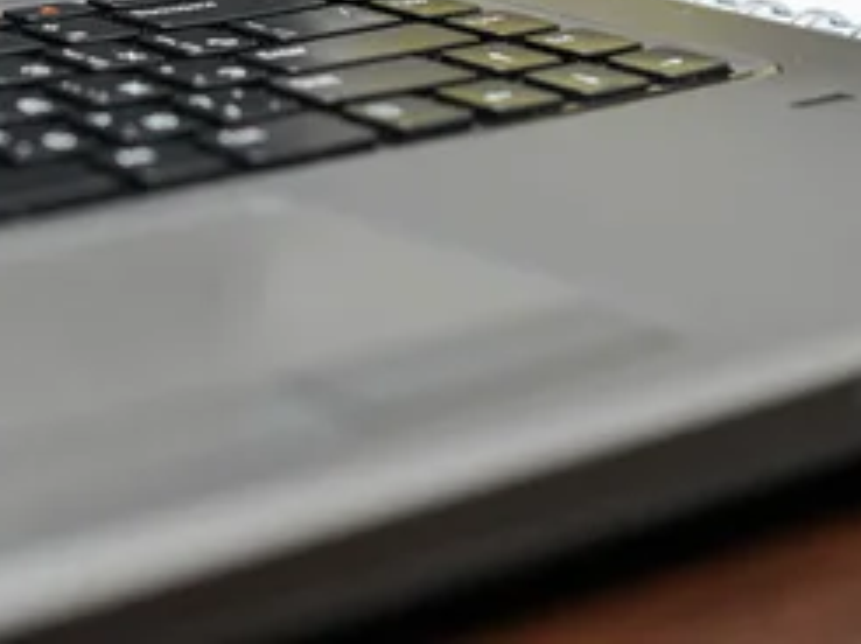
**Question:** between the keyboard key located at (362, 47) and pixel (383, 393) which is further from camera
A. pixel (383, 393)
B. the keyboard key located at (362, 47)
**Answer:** B. the keyboard key located at (362, 47)

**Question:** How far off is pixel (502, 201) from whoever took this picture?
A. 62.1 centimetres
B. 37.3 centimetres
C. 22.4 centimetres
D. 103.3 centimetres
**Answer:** A. 62.1 centimetres

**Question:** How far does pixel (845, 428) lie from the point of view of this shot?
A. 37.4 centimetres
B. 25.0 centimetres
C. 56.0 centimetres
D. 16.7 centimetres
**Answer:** C. 56.0 centimetres

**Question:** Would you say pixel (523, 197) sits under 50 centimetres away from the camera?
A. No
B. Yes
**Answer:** A. No

